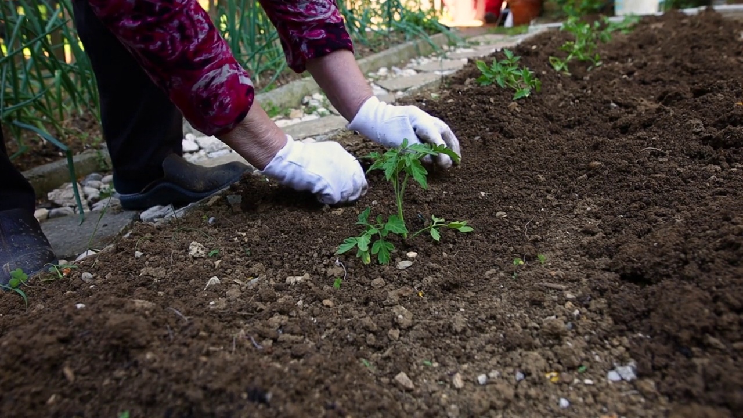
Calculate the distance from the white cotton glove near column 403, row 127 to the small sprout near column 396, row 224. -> 0.8 feet.
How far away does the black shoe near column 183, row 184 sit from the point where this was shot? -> 4.3 feet.
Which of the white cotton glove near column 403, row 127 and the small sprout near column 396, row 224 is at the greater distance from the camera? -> The white cotton glove.
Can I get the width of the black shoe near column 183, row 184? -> 0.3 feet.
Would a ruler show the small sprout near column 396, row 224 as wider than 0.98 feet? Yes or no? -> No.
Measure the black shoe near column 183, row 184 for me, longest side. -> 0.8 feet.
